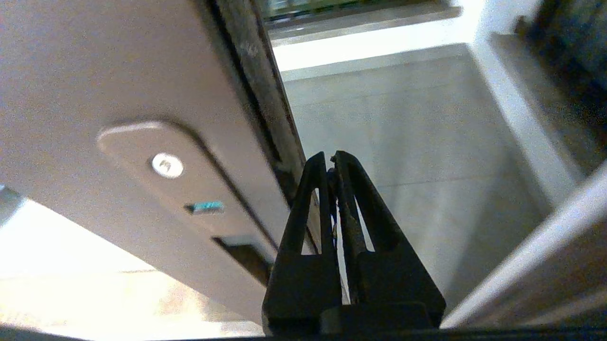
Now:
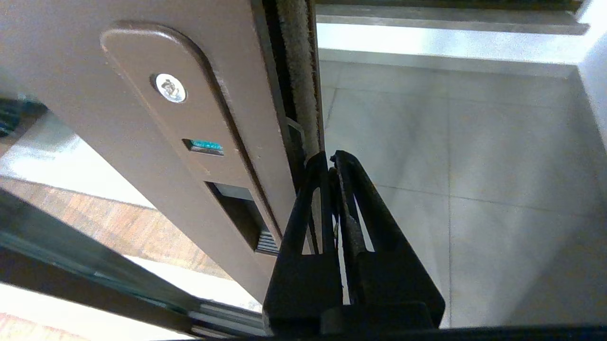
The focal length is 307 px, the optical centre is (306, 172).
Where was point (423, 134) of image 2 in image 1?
[347, 135]
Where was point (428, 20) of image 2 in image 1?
[328, 31]
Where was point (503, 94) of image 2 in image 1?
[410, 82]
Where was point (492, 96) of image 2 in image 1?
[400, 85]
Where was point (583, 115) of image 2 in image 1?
[480, 84]
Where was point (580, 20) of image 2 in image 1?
[453, 4]
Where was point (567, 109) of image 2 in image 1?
[466, 82]
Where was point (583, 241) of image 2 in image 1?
[500, 197]
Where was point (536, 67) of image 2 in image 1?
[433, 51]
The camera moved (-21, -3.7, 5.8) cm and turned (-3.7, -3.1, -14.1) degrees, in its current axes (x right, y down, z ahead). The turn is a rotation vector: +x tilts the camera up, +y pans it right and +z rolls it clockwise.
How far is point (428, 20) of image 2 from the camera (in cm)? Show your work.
In image 1: (328, 31)
Lens distortion: small
Without the rotation = (328, 31) rotated by (3.7, 3.1, 14.1) degrees = (383, 17)
Shift in x = 383 - 428 = -45 px
Pixels from centre = 383 - 306 = 77 px
Depth = (focal length * move right - pixels from centre * move ahead) / shift = (307 * (-21) - 77 * 5.8) / (-45) = (-6447 - 446.6) / (-45) = -6893.6 / (-45) = 153.2 cm
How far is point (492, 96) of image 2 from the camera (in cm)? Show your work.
In image 1: (400, 85)
Lens distortion: small
Without the rotation = (400, 85) rotated by (3.7, 3.1, 14.1) degrees = (442, 90)
Shift in x = 442 - 492 = -50 px
Pixels from centre = 442 - 306 = 136 px
Depth = (focal length * move right - pixels from centre * move ahead) / shift = (307 * (-21) - 136 * 5.8) / (-50) = (-6447 - 788.8) / (-50) = -7235.8 / (-50) = 144.7 cm
